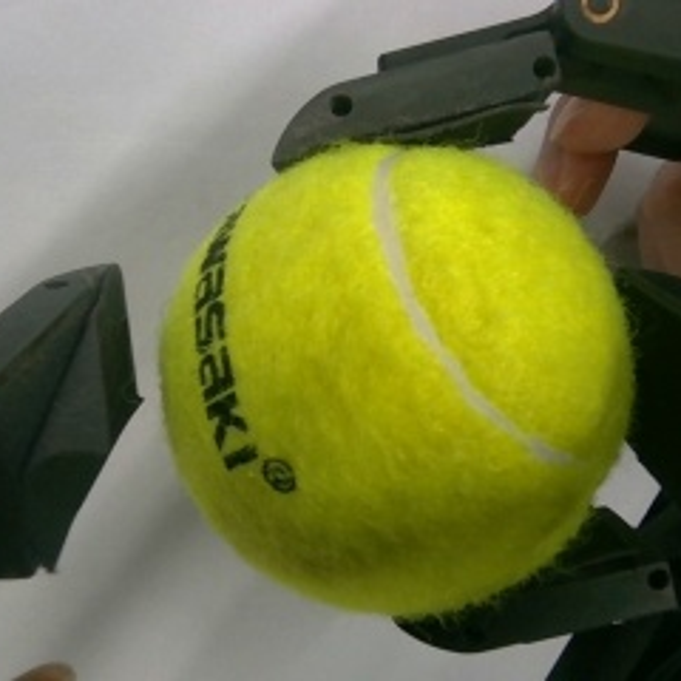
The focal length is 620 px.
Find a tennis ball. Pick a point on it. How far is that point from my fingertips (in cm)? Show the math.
Where the fingertips would meet: at (365, 314), depth ≈ 10.8 cm
Tennis ball: at (398, 378), depth ≈ 6.5 cm
Forward = object depth − fingertip depth = 6.5 − 10.8 = -4.3 cm
Right of the fingertips ≈ 0.2 cm
Down from the fingertips ≈ 0.9 cm
Total distance = √(forward² + right² + down²) = √((-4.3)² + 0.2² + 0.9²) = 4.4 cm
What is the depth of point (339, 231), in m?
0.068
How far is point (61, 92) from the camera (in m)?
0.144
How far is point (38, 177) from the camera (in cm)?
14.3
